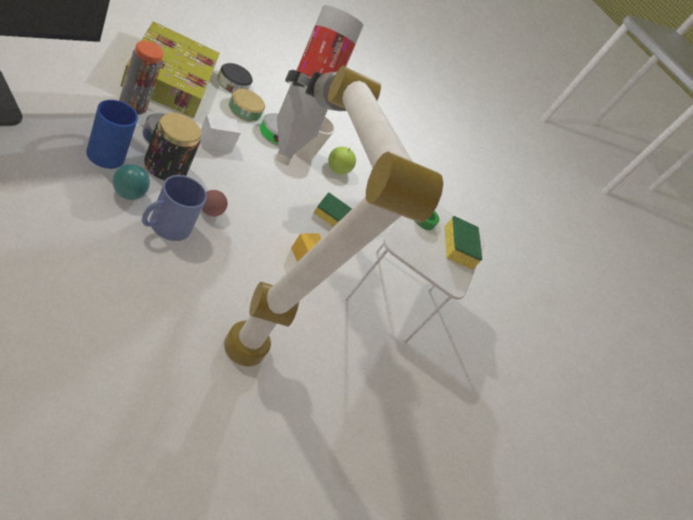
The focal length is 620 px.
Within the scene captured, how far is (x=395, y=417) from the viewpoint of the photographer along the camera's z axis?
3.766 ft

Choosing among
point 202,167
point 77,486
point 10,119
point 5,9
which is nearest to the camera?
point 77,486

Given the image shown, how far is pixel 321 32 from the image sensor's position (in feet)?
3.884

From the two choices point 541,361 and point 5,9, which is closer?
point 5,9

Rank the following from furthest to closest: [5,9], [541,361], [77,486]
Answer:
[541,361]
[5,9]
[77,486]

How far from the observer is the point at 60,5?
109.9 centimetres

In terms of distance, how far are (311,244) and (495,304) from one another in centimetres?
52.4

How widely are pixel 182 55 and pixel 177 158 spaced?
37.4 centimetres

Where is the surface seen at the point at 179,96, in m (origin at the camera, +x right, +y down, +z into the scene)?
(-0.371, -0.363, 1.375)

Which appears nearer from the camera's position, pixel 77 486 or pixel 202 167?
pixel 77 486

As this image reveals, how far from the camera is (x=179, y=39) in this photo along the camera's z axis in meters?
1.482

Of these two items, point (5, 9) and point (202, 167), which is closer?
point (5, 9)

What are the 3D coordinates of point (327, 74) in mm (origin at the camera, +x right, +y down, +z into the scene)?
(-31, -310, 1036)

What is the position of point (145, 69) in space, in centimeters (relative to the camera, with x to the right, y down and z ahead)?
(-40.5, -38.2, 124.3)

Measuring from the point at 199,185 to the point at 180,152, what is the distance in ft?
0.304

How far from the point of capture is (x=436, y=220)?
1240 millimetres

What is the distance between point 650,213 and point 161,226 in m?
1.910

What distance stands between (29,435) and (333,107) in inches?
26.21

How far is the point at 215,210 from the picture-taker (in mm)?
1214

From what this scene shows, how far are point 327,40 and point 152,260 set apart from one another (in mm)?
528

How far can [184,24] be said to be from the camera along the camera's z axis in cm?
164.0

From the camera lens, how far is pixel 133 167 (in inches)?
44.79

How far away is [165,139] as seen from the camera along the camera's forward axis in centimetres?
117.9
